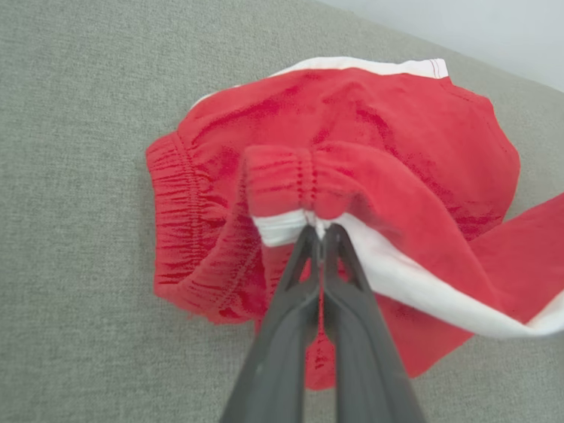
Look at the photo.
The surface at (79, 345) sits 0.151 m from the camera.
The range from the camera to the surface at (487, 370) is 0.219 m.
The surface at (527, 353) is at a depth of 0.236 m.
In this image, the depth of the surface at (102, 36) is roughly 0.207 m.
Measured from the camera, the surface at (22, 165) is 0.166 m away.
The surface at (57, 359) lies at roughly 0.147 m from the camera.
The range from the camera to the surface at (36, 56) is 0.189 m.
